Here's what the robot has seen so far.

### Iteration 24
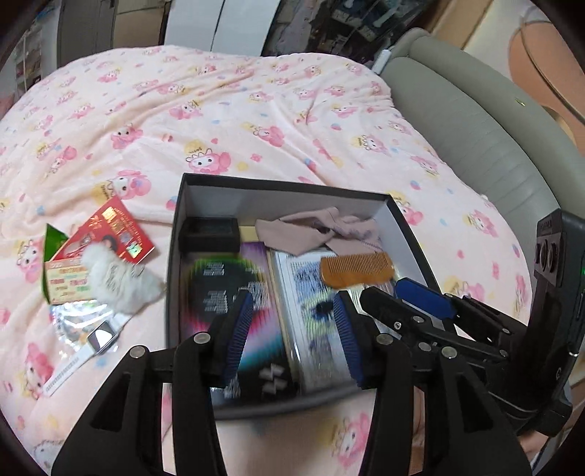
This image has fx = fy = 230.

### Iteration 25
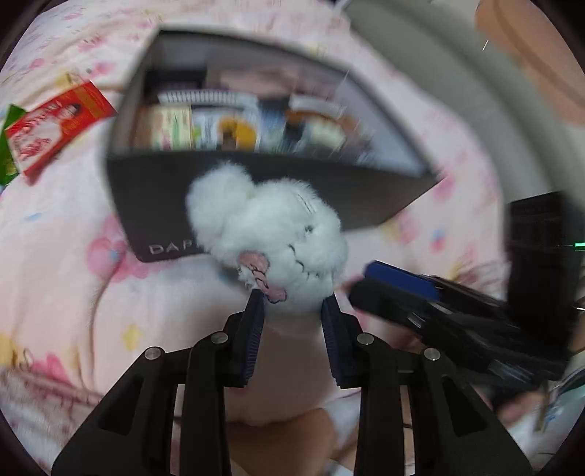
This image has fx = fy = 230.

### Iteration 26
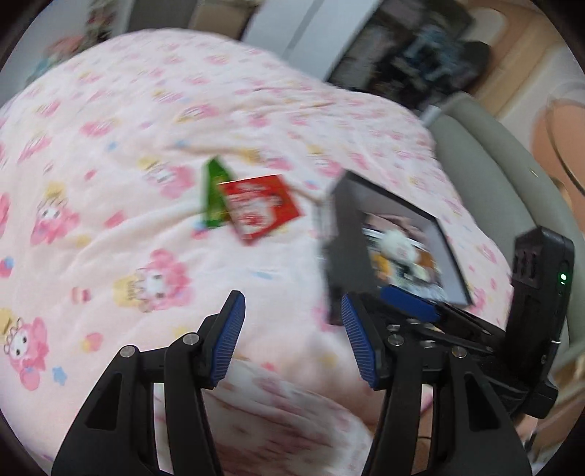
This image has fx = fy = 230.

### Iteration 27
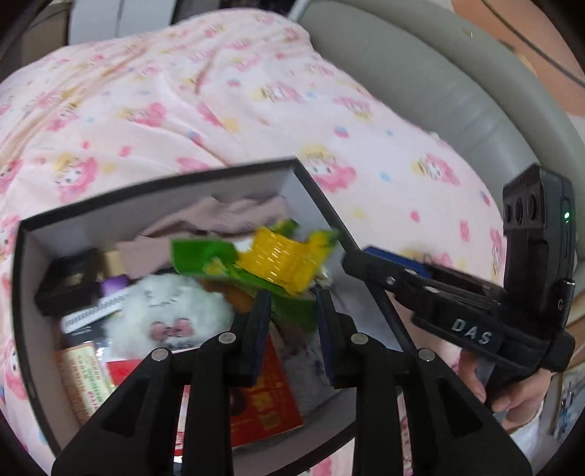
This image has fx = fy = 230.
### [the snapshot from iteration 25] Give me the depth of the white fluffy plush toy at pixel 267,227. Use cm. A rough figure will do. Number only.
10

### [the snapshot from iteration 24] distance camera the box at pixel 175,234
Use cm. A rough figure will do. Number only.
18

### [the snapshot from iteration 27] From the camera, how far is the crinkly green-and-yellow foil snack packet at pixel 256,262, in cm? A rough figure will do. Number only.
16

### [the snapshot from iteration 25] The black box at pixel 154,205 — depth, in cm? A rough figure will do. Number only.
10

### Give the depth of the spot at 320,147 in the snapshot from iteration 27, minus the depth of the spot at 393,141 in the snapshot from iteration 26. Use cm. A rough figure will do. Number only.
-47

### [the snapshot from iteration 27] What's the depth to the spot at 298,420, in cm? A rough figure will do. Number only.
13

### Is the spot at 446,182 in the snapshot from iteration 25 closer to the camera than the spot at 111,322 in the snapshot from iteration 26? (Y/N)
N

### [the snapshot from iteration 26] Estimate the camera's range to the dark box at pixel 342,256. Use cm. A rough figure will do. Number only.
31

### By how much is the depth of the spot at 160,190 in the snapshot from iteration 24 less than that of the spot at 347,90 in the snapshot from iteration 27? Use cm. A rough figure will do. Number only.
15

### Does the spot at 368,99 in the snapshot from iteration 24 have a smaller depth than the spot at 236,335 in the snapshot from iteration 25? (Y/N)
N

